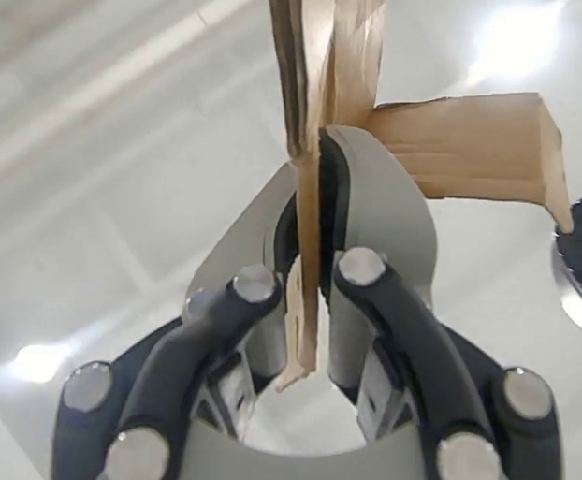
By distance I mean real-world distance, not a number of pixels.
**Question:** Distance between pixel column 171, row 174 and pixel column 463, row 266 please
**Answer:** 9.0 feet.

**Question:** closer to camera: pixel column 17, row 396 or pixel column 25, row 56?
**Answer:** Pixel column 25, row 56.

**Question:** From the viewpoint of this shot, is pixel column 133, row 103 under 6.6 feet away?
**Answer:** No.

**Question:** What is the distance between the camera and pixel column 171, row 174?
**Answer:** 13.4 feet.

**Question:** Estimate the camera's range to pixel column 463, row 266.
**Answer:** 13.3 feet.

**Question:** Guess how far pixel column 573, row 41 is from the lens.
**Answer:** 11.8 feet.

